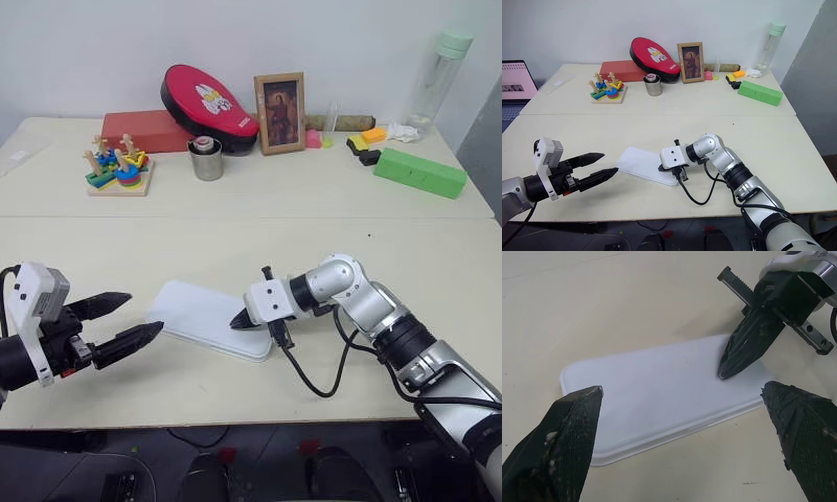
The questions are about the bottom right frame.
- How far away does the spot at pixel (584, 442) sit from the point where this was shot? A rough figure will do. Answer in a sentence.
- From the lens, the spot at pixel (584, 442) is about 3 in away.
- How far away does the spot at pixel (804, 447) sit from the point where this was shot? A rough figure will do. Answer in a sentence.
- From the lens, the spot at pixel (804, 447) is about 3 in away.
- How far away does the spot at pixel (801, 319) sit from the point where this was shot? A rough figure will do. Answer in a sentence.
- From the lens, the spot at pixel (801, 319) is about 8 in away.
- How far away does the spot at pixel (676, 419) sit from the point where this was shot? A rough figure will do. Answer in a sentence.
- From the lens, the spot at pixel (676, 419) is about 8 in away.
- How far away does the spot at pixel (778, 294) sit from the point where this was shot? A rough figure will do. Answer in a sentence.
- From the lens, the spot at pixel (778, 294) is about 8 in away.
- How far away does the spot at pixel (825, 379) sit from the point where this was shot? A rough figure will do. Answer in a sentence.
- From the lens, the spot at pixel (825, 379) is about 12 in away.
